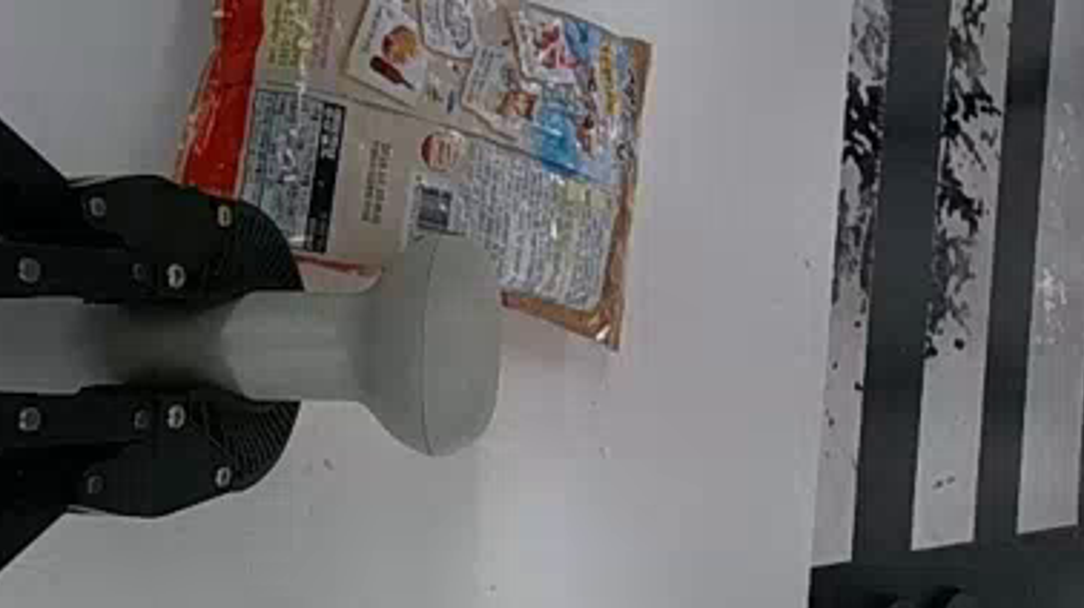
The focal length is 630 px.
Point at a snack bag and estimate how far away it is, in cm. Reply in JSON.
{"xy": [402, 121], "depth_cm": 25.6}
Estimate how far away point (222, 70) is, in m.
0.24
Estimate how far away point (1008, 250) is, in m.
2.23
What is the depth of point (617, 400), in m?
0.38
